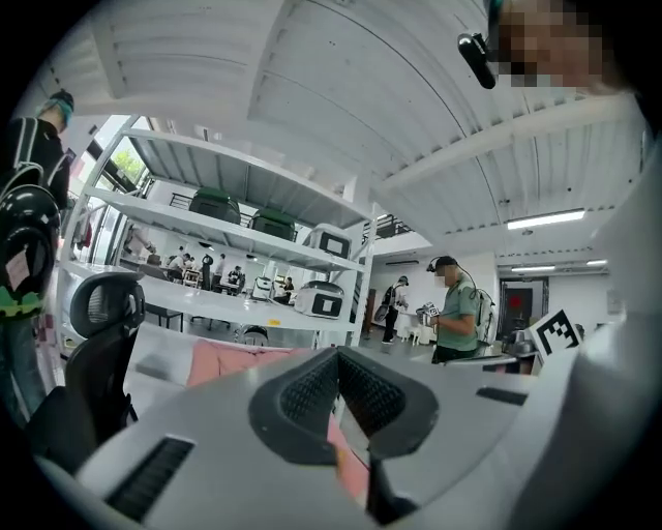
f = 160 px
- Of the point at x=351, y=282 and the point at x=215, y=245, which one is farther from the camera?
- The point at x=351, y=282
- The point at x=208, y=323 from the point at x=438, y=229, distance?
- 4.73 meters
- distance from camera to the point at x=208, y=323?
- 2.12 meters
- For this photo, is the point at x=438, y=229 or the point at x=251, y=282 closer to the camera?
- The point at x=438, y=229
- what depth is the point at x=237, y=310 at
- 0.75 meters
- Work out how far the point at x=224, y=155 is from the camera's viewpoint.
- 0.68 meters
